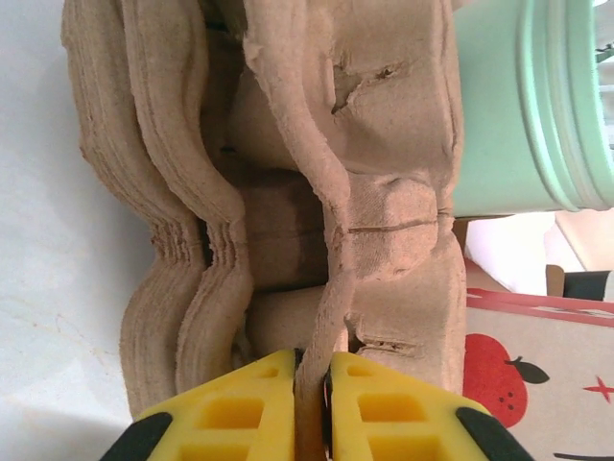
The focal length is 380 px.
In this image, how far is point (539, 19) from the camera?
13.3 cm

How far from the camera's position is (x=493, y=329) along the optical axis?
6.49 inches

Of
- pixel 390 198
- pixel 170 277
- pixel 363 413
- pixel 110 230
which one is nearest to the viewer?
pixel 363 413

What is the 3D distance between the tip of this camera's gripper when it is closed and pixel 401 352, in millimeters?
60

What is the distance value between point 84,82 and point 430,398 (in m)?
0.11

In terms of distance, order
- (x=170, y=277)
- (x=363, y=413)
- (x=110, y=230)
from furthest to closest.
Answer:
1. (x=110, y=230)
2. (x=170, y=277)
3. (x=363, y=413)

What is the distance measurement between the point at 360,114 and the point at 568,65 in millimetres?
75

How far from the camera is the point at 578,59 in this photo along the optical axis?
4.85 inches

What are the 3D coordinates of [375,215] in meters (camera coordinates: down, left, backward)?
(-0.004, -0.017, -0.094)

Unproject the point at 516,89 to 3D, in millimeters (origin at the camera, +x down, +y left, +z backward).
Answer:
(-52, -77, -138)

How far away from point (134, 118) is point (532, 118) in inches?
5.25

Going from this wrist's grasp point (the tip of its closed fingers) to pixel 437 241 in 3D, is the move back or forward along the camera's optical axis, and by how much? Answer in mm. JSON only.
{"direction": "forward", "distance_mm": 33}

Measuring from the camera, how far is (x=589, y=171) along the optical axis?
0.14 m

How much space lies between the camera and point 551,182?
147mm

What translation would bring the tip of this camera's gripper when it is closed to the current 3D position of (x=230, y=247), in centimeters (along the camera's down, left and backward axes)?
(-3.0, 2.2, -0.8)

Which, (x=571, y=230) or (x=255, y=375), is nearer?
(x=255, y=375)

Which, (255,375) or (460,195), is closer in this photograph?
(255,375)

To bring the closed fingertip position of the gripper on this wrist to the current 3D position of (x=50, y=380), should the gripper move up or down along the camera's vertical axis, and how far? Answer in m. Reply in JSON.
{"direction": "down", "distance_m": 0.025}

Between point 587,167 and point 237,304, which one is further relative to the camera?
point 587,167

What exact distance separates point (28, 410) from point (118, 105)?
0.13 metres

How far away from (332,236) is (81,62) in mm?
80

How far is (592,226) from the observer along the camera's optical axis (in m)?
0.59

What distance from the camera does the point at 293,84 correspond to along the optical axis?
7.5cm

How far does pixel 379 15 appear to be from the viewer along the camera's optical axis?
10.7 centimetres

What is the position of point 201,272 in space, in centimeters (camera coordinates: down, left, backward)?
(1.2, 3.1, -11.0)

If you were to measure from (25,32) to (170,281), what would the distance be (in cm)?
12.1

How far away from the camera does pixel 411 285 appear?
0.430 ft
